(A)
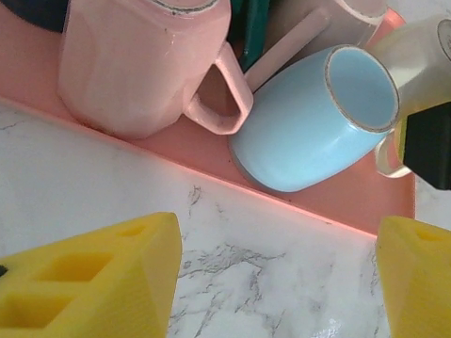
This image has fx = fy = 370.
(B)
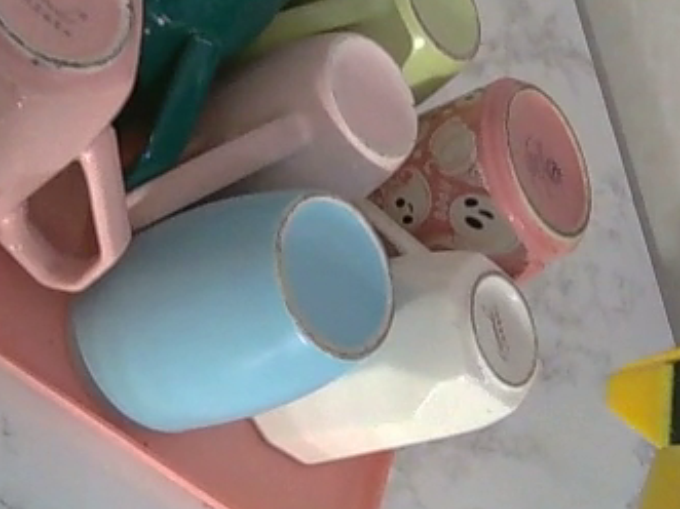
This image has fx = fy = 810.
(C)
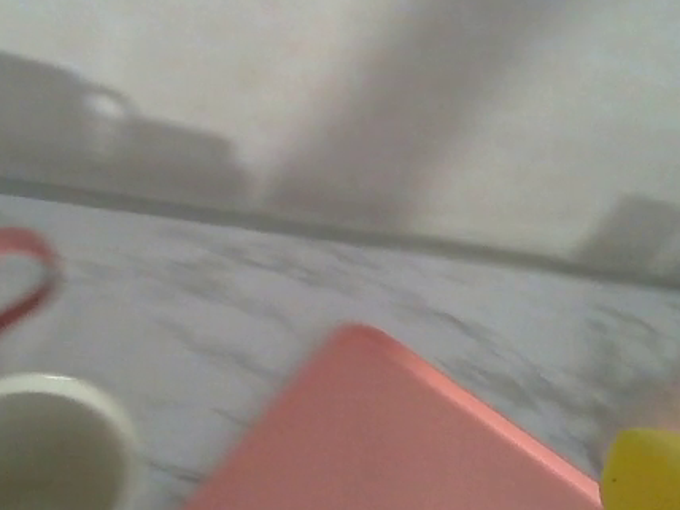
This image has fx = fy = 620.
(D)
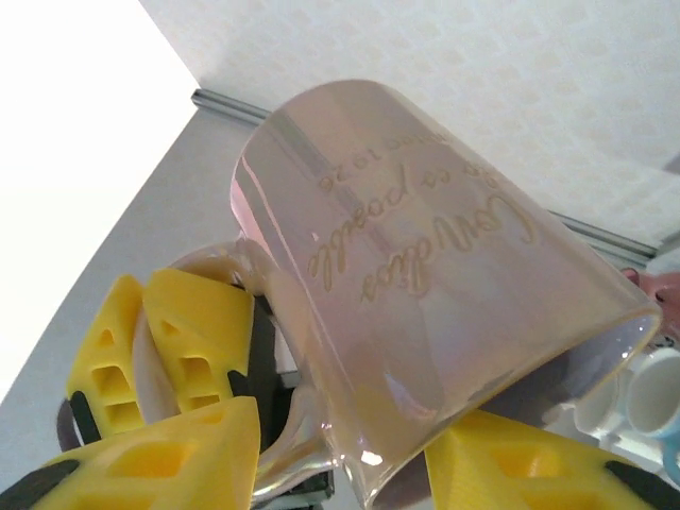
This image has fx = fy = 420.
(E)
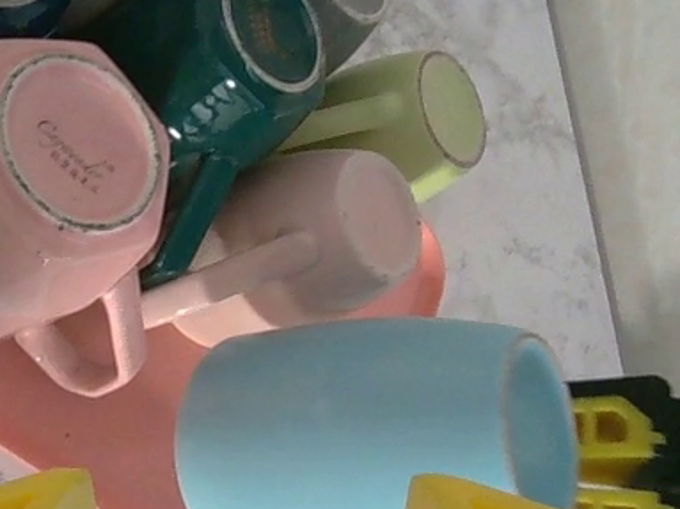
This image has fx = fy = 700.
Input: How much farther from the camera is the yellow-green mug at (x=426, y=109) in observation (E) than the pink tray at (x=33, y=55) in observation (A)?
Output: 3 in
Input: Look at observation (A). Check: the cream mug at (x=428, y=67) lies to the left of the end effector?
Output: Nope
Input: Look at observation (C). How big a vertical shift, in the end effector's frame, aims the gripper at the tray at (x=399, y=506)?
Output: 10 in down
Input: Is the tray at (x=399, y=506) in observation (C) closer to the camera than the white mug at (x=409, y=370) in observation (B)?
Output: Nope
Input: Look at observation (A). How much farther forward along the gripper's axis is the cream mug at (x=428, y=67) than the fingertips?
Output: ~7 in
